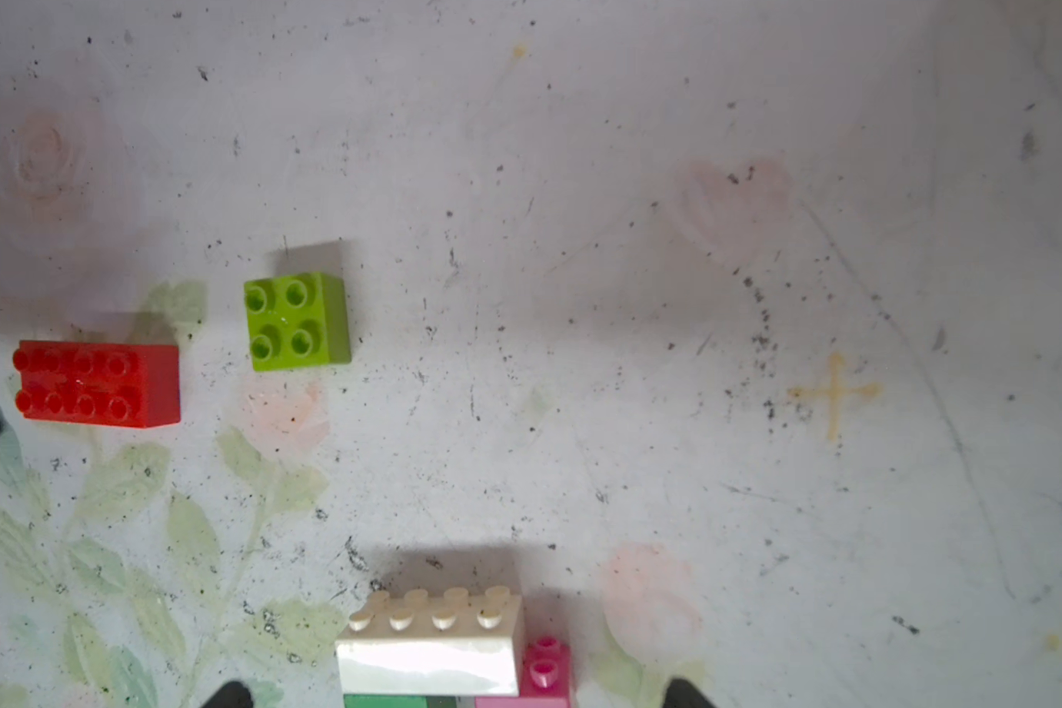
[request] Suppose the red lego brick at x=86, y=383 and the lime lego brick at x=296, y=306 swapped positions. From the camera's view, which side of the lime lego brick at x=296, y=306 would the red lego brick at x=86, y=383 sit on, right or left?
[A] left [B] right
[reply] [B] right
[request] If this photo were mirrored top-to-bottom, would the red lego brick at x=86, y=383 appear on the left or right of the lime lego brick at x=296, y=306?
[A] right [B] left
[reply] [B] left
